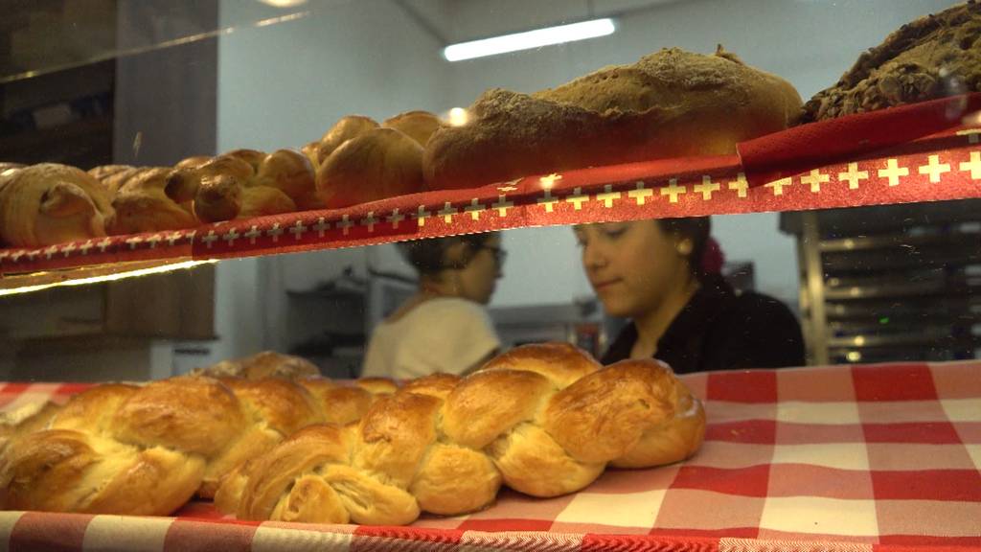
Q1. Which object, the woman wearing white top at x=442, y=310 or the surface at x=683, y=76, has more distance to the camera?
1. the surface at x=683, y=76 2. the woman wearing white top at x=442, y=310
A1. 2.

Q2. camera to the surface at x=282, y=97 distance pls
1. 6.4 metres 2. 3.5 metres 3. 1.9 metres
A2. 2.

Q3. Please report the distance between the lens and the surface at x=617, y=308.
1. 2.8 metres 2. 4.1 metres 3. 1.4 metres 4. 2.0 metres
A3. 1.

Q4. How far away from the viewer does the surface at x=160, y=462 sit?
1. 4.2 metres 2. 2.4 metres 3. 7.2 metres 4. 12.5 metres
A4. 2.

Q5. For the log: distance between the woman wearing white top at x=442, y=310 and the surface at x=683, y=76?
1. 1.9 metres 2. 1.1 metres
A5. 2.

